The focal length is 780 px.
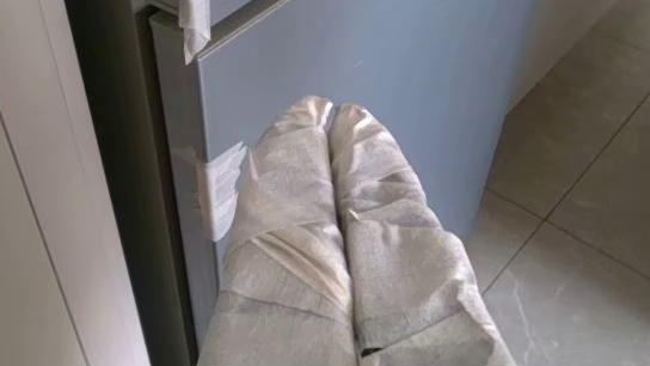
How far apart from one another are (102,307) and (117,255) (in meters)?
0.060

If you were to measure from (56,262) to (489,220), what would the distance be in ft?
3.321

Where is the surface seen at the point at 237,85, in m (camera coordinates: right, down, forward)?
(-0.065, -0.071, 0.565)

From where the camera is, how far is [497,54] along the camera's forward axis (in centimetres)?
102.9

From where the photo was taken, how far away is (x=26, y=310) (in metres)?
0.636

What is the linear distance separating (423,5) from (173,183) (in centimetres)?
30.4

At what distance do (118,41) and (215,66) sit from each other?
0.081 meters

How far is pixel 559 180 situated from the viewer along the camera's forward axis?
1.582 meters

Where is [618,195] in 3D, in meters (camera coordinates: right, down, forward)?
(0.563, 0.024, 1.564)

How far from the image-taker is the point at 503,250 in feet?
4.773

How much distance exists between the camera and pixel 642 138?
1.676 metres

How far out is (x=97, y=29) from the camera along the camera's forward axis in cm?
55.8

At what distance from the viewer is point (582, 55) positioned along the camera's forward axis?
6.052ft

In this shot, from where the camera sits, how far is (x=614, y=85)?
178.3 cm

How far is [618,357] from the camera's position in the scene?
1.325 m

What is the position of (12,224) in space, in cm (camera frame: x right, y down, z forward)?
(-23.5, 3.1, 56.8)

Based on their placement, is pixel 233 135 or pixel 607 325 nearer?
pixel 233 135

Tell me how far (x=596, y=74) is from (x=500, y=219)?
519mm

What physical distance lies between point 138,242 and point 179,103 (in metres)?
0.226
